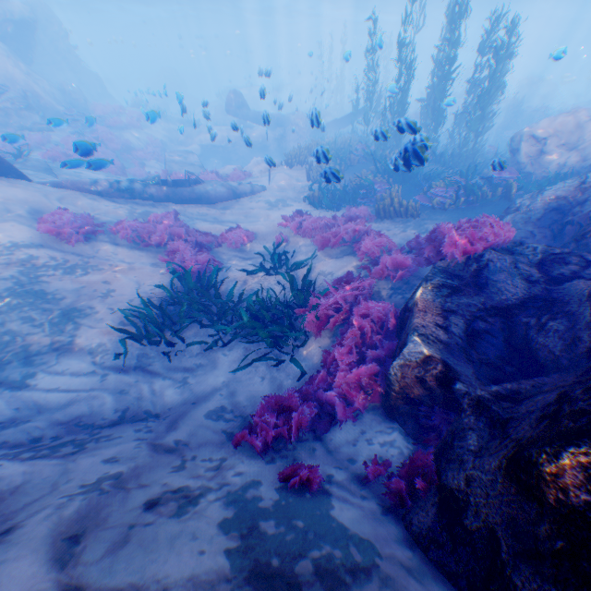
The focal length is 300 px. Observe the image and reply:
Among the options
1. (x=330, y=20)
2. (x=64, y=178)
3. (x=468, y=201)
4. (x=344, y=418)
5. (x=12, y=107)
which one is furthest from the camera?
(x=330, y=20)

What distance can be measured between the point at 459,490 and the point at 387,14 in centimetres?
6689

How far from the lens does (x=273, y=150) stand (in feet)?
80.6

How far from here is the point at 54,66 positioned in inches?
1073

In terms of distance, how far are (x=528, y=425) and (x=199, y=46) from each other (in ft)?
170

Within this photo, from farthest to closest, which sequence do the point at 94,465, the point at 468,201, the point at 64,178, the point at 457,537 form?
the point at 64,178 > the point at 468,201 > the point at 94,465 > the point at 457,537

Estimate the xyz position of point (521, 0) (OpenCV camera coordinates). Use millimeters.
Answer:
(30539, -39906, 39969)

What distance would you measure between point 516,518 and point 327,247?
24.4 feet

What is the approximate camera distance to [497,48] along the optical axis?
1226 cm

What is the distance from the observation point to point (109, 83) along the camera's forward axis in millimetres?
45312

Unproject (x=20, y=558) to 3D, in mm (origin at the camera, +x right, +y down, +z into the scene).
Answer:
(-1653, 1581, 1778)

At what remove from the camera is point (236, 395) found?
5.10m

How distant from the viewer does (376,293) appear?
6.67 meters

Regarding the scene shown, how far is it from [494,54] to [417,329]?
1464 centimetres

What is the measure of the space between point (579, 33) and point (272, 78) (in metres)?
76.5

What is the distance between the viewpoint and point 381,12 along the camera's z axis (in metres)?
46.5

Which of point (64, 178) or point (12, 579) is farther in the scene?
point (64, 178)

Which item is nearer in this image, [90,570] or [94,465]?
[90,570]

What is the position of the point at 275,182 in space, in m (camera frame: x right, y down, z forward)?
(-1.00, -5.72, 14.94)

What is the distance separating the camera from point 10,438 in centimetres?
393

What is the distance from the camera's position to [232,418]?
14.9 ft

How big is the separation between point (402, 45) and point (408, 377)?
587 inches

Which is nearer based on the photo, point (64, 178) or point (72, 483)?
point (72, 483)
